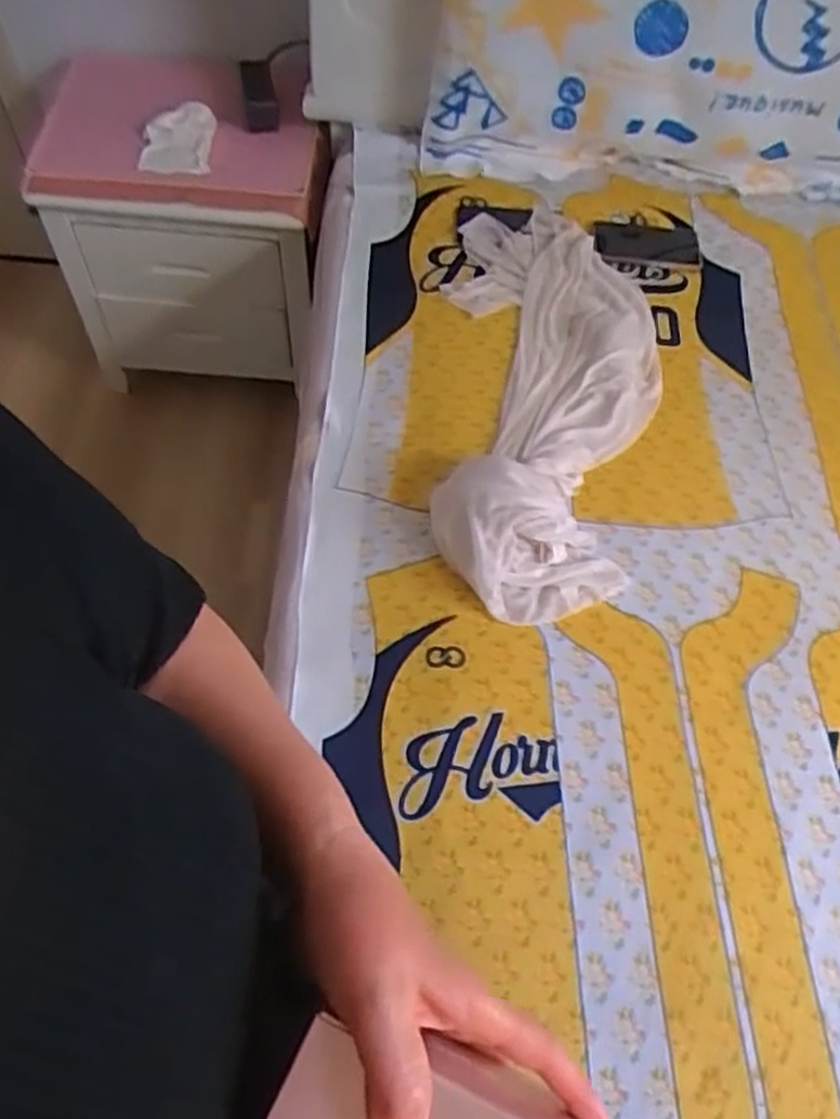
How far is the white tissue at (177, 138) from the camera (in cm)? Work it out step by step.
Edges: (142, 132), (216, 132)
Physical size ≈ 12.3 cm
Size in the image = 216 - 142 = 74 px
Focal length ≈ 780 px
Depth = focal length * physical size / size in the image = 780 * 12.3 / 74 = 129.6 cm
